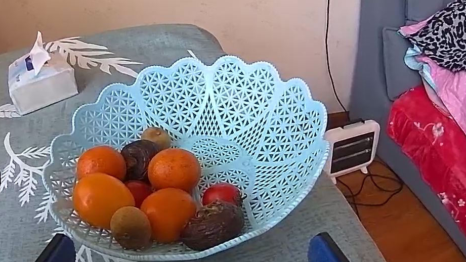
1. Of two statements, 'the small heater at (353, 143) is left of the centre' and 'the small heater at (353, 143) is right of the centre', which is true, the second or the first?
The second.
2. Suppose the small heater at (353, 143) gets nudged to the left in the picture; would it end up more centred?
Yes.
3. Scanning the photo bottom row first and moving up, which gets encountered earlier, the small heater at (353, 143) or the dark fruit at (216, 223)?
The dark fruit.
